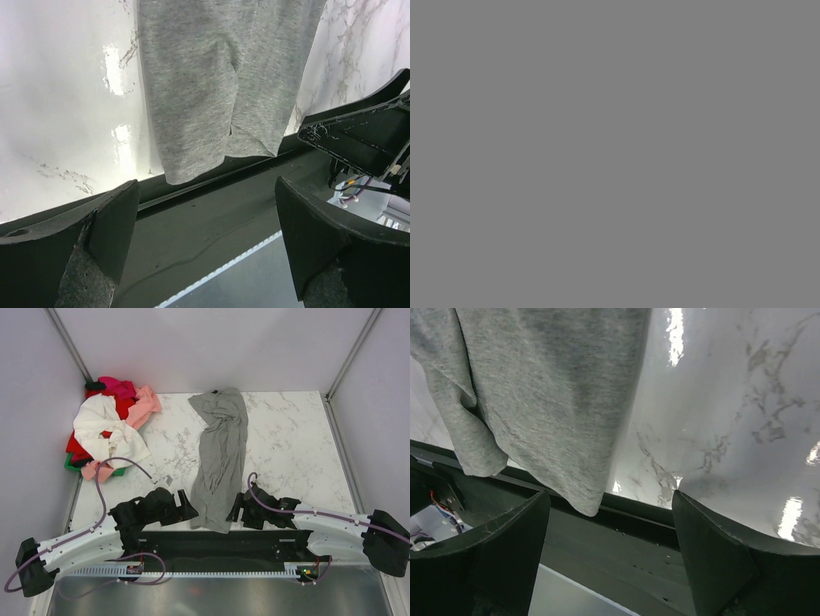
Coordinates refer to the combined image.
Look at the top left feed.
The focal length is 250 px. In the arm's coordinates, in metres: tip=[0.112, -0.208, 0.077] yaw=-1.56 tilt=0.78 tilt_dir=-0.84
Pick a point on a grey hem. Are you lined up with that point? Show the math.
Grey hem: pixel (218, 83)
Going straight down, the gripper lands at: (160, 155)
Gap right in the picture ≈ 0.052 m
Gap up in the picture ≈ 0.050 m
Picture right, in the arm's axes = (cos(yaw), sin(yaw)) = (cos(-1.56), sin(-1.56)) = (0.011, -1.000)
Picture up, in the arm's axes = (-sin(yaw), cos(yaw)) = (1.000, 0.011)
Move = gap right * picture right + gap up * picture up = 0.052 * (0.011, -1.000) + 0.050 * (1.000, 0.011) = (0.051, -0.051) m
Target = tip + move = (0.112, -0.208) + (0.051, -0.051) = (0.163, -0.259) m
Distance to move = sqrt(0.051^2 + (-0.051)^2) = 0.072 m
Lined up (within 0.02 m)? 0.072 >= 0.02, so no
